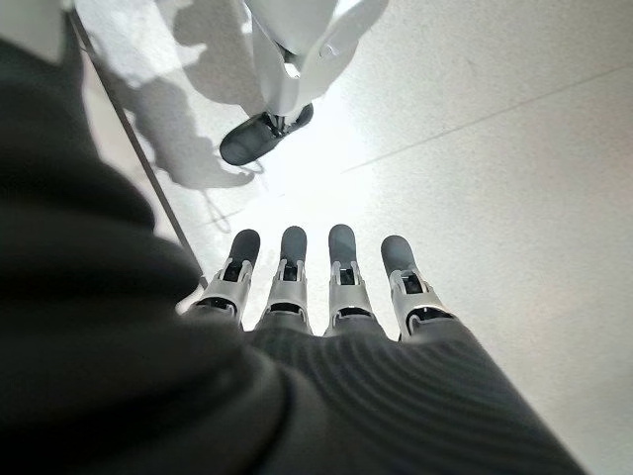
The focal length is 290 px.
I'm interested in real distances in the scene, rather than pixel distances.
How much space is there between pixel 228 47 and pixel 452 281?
0.59 meters

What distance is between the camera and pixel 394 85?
0.51 m

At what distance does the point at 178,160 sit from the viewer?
1.669 feet

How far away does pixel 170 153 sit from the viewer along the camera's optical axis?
0.50 metres

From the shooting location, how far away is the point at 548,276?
0.61 metres

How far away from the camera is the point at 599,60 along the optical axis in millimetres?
523

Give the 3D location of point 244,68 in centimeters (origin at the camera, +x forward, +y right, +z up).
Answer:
(48.3, -7.6, 28.4)

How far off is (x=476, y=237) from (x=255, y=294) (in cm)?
45.0

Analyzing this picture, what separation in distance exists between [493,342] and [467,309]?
0.343 ft

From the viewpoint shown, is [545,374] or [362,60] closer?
[362,60]

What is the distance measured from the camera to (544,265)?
60.9cm

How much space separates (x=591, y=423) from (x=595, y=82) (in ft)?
2.61

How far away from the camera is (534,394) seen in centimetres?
68.7

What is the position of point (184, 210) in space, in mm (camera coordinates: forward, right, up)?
(530, -191, 59)

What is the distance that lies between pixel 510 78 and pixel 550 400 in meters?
0.72

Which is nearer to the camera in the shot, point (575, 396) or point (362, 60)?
point (362, 60)

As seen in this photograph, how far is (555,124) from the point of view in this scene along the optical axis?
1.786 feet

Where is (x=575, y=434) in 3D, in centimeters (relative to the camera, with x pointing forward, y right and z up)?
(72.6, 71.3, -48.0)

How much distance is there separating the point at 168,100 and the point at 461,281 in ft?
2.11

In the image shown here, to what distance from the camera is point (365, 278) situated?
59.9cm

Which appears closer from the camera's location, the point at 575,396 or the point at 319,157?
the point at 319,157
